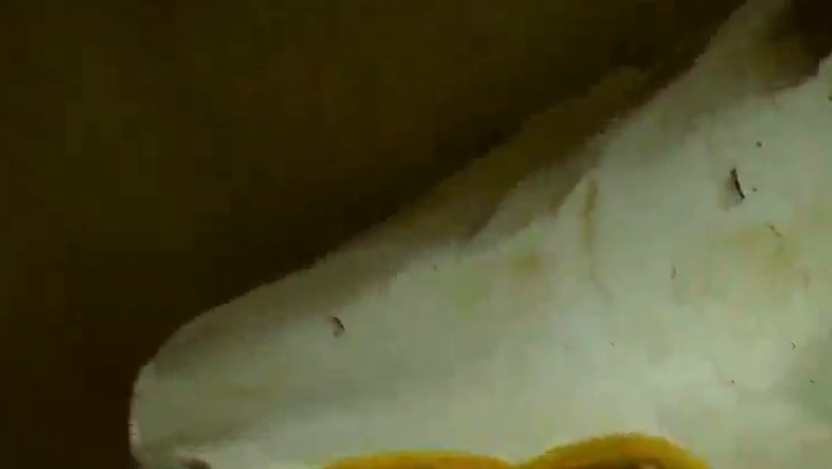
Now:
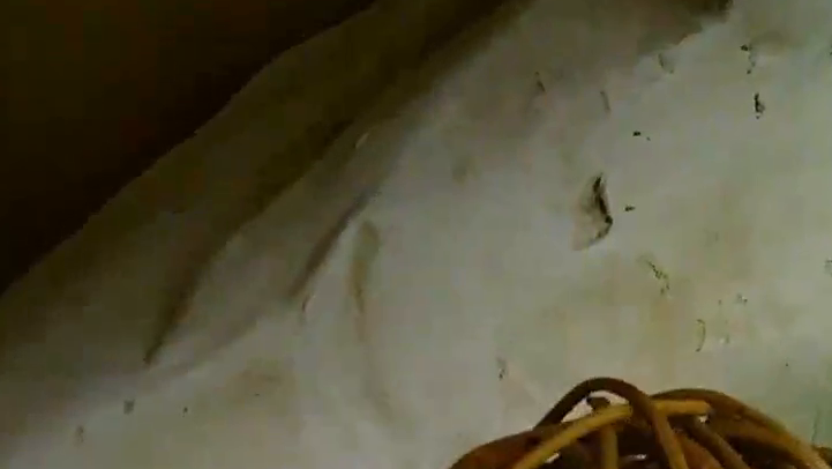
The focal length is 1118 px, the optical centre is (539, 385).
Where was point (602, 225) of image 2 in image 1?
[737, 197]
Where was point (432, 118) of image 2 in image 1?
[629, 129]
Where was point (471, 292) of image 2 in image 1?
[652, 226]
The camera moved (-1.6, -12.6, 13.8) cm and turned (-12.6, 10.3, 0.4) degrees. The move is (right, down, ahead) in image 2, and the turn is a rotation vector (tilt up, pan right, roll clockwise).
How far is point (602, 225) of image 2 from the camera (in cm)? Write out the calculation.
Match in image 1: (737, 197)
Lens distortion: small
With the camera's turn undone = (737, 197) rotated by (12.6, -10.3, -0.4) degrees = (537, -66)
Parallax in y = -66 - 225 = -291 px
Pixels from centre = -66 - 385 = -451 px
Depth = (focal length * move down - pixels from centre * move ahead) / parallax = (1118 * (-12.6) - (-451) * 13.8) / (-291) = (-14086.8 - (-6223.8)) / (-291) = -7863 / (-291) = 27.0 cm
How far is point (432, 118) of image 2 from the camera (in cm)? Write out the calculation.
Match in image 1: (629, 129)
Lens distortion: small
With the camera's turn undone = (629, 129) rotated by (12.6, -10.3, -0.4) degrees = (423, -150)
Parallax in y = -150 - 118 = -268 px
Pixels from centre = -150 - 385 = -535 px
Depth = (focal length * move down - pixels from centre * move ahead) / parallax = (1118 * (-12.6) - (-535) * 13.8) / (-268) = (-14086.8 - (-7383)) / (-268) = -6703.8 / (-268) = 25.0 cm
